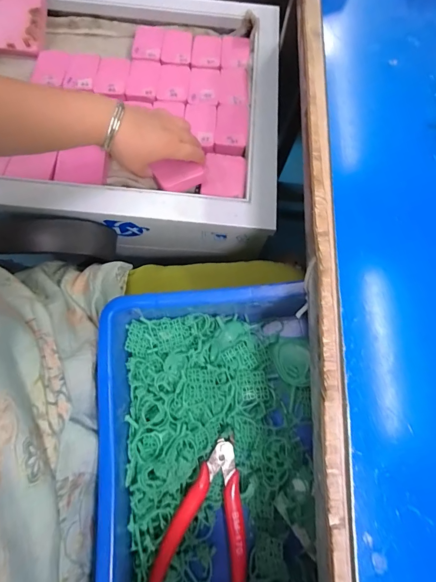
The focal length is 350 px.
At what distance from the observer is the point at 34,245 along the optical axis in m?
0.405

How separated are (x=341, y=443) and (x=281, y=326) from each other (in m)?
0.160

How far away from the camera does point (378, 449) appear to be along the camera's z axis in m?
0.223

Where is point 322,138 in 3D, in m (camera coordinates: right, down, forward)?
(0.087, -0.129, 0.269)

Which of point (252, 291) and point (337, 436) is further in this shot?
point (252, 291)

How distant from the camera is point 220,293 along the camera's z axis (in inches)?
12.48

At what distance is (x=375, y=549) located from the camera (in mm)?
214

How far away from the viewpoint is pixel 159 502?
0.337 meters

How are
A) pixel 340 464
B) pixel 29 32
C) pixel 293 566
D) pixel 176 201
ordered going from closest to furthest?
pixel 340 464 → pixel 293 566 → pixel 176 201 → pixel 29 32

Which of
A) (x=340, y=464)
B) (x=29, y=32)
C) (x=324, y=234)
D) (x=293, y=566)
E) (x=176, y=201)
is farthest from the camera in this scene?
(x=29, y=32)

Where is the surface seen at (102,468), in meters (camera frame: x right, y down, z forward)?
(-0.092, 0.133, 0.311)

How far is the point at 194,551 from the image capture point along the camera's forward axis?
0.340m

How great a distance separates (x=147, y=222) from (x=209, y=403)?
21.3 cm

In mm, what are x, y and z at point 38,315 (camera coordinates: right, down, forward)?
(-162, 16, 322)

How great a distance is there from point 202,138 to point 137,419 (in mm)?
342

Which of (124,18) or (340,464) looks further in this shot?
(124,18)

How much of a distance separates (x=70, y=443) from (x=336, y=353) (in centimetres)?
21.2

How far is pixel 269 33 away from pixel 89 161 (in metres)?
0.348

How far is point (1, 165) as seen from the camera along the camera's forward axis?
0.428 m

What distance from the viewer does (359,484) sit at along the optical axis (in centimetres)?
21.8

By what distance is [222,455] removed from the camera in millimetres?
344

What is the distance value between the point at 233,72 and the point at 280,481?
0.512m

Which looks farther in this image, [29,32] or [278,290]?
[29,32]
